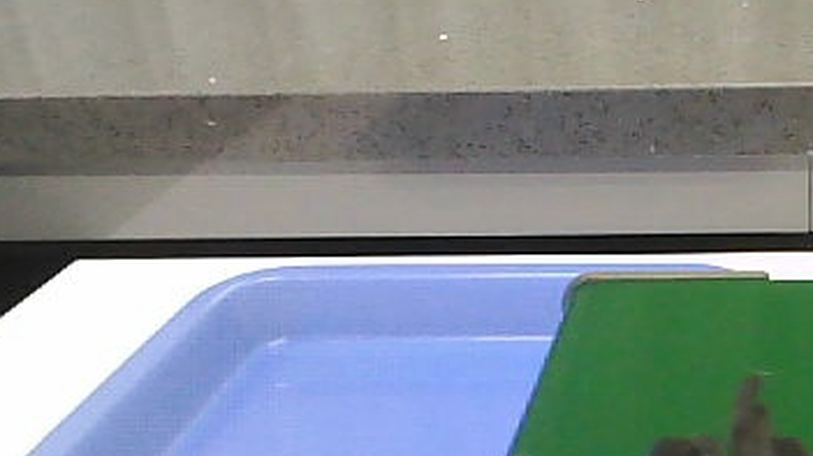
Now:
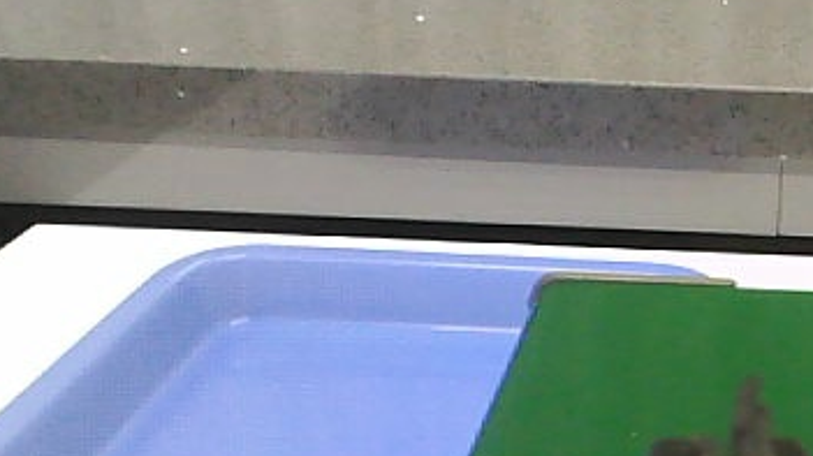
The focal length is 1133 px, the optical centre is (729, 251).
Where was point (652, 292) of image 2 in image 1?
[683, 288]
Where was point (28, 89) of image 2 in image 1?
[63, 126]
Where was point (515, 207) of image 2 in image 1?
[545, 218]
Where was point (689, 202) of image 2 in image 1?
[718, 204]
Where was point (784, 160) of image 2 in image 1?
[812, 156]
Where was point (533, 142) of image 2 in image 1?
[560, 151]
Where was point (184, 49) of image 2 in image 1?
[212, 80]
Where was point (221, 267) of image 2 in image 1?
[256, 290]
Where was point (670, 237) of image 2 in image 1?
[702, 240]
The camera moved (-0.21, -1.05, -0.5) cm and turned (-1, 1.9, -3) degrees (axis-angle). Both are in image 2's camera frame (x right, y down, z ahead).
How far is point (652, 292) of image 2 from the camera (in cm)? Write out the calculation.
Same point in image 1: (683, 288)
Lens distortion: small
Corrected for the turn = (683, 288) rotated by (1, -1.9, 3) degrees = (644, 265)
Disparity in y = 265 - 292 = -27 px
Pixels from centre = 265 - 251 = 14 px
Depth = (focal length · move down - pixels from centre · move ahead) / disparity = (1133 · (-1.05) - 14 · (-0.5)) / (-27) = (-1189.65 - (-7)) / (-27) = -1182.65 / (-27) = 43.8 cm
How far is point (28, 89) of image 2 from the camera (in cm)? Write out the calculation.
Same point in image 1: (63, 126)
Lens distortion: too large to triangulate
Depth ≈ 60.4 cm
